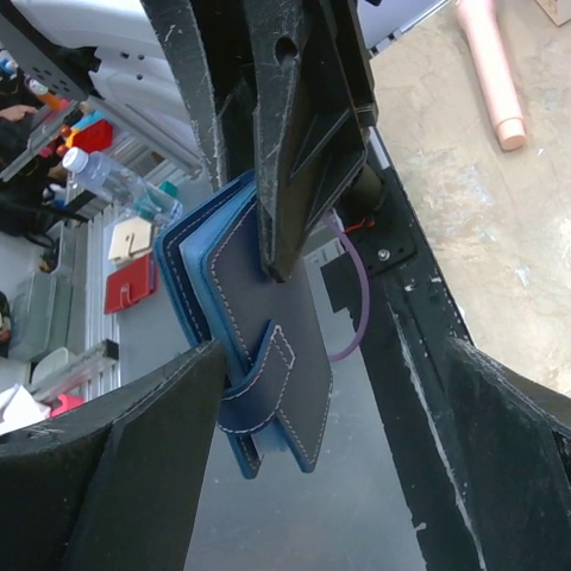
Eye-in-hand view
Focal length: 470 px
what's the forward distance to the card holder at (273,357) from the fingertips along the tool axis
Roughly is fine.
Roughly 6 millimetres.
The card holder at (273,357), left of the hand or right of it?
The card holder at (273,357)? left.
